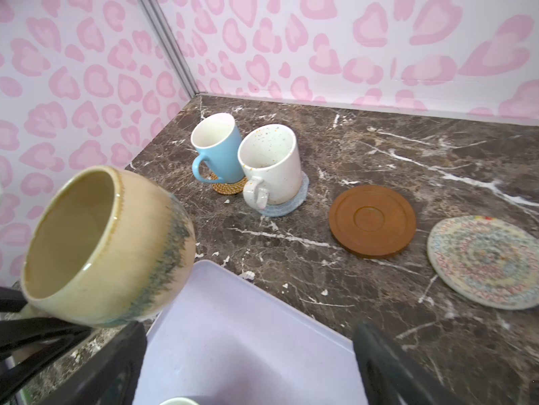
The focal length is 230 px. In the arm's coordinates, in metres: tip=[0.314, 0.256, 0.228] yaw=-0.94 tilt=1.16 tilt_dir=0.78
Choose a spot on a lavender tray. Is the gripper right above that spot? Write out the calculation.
Lavender tray: pixel (241, 343)
Spot straight below the gripper: (308, 370)
Offset right in the picture ≈ -0.081 m
Offset up in the picture ≈ 0.030 m
Picture right, in the arm's axes = (cos(yaw), sin(yaw)) = (cos(-0.94), sin(-0.94)) = (0.590, -0.808)
Picture up, in the arm's axes = (-sin(yaw), cos(yaw)) = (0.808, 0.590)
Move = offset right × picture right + offset up × picture up = -0.081 × (0.590, -0.808) + 0.030 × (0.808, 0.590) = (-0.024, 0.083) m
New position = tip + move = (0.314, 0.256) + (-0.024, 0.083) = (0.290, 0.339) m
Distance to move = √((-0.024)² + 0.083²) = 0.086 m
Lined up (within 0.02 m)? 0.086 ≥ 0.02, so no
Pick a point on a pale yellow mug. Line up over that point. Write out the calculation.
Pale yellow mug: pixel (108, 245)
Spot straight below the gripper: (308, 370)
Offset right in the picture ≈ -0.072 m
Offset up in the picture ≈ 0.041 m
Picture right, in the arm's axes = (cos(yaw), sin(yaw)) = (cos(-0.94), sin(-0.94)) = (0.590, -0.808)
Picture up, in the arm's axes = (-sin(yaw), cos(yaw)) = (0.808, 0.590)
Move = offset right × picture right + offset up × picture up = -0.072 × (0.590, -0.808) + 0.041 × (0.808, 0.590) = (-0.009, 0.082) m
New position = tip + move = (0.314, 0.256) + (-0.009, 0.082) = (0.305, 0.338) m
Distance to move = √((-0.009)² + 0.082²) = 0.082 m
Lined up already (within 0.02 m)? 0.082 ≥ 0.02, so no
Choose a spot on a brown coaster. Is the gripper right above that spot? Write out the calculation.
Brown coaster: pixel (373, 221)
Spot straight below the gripper: (308, 370)
Offset right in the picture ≈ 0.118 m
Offset up in the picture ≈ 0.159 m
Picture right, in the arm's axes = (cos(yaw), sin(yaw)) = (cos(-0.94), sin(-0.94)) = (0.590, -0.808)
Picture up, in the arm's axes = (-sin(yaw), cos(yaw)) = (0.808, 0.590)
Move = offset right × picture right + offset up × picture up = 0.118 × (0.590, -0.808) + 0.159 × (0.808, 0.590) = (0.198, -0.002) m
New position = tip + move = (0.314, 0.256) + (0.198, -0.002) = (0.512, 0.254) m
Distance to move = √(0.198² + (-0.002)²) = 0.198 m
Lined up (within 0.02 m)? 0.198 ≥ 0.02, so no
